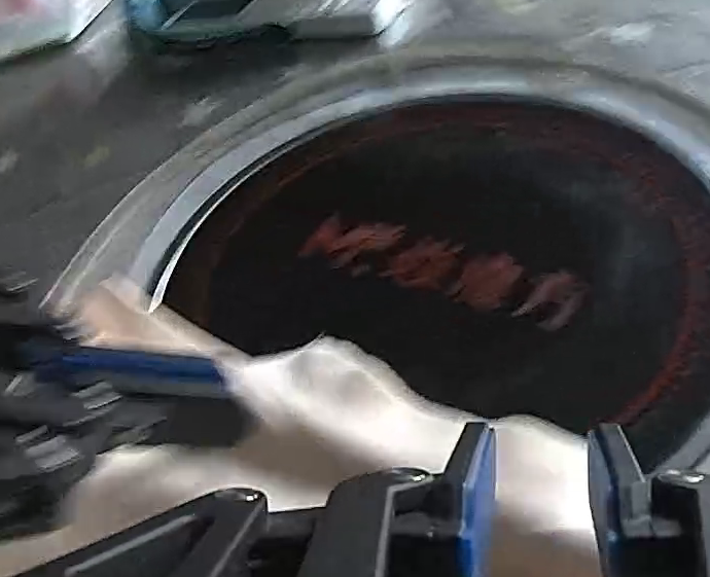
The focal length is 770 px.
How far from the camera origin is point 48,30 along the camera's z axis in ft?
1.751

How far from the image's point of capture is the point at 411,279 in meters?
0.289

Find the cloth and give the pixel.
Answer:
(354,399)

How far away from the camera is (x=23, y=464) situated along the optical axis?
0.507ft

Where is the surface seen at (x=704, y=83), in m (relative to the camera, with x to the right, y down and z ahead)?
(0.166, -0.100, 0.333)

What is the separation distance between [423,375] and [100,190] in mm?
215

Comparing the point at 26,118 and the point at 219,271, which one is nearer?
the point at 219,271

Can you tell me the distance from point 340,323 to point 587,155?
0.429 feet

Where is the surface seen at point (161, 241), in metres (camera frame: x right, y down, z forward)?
(-0.090, -0.021, 0.342)

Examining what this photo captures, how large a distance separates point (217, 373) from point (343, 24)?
10.74 inches

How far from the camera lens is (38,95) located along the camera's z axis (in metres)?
0.491

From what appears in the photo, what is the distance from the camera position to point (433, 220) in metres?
0.309

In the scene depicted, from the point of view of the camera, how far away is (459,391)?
0.248 meters

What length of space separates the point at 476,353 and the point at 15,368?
0.149m

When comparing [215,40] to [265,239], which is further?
[215,40]

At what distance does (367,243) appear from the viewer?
309mm

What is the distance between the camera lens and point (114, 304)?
11.71 inches

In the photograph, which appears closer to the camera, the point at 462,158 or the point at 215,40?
the point at 462,158
